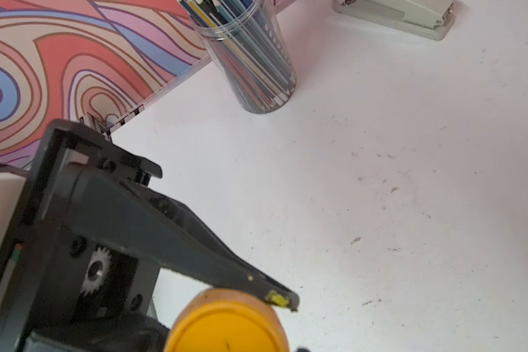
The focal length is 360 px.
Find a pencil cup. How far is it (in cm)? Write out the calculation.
Location: (244, 45)
Edge pixels: (225, 73), (284, 44)
Size in pixels = sqrt((284 - 225)^2 + (73 - 44)^2) = 66 px
Actual size ≈ 7.8 cm
Distance = focal length * actual size / size in pixels = 360 * 7.8 / 66 = 42.5 cm
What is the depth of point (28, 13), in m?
0.489
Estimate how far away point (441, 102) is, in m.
0.388
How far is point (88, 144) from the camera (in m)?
0.150
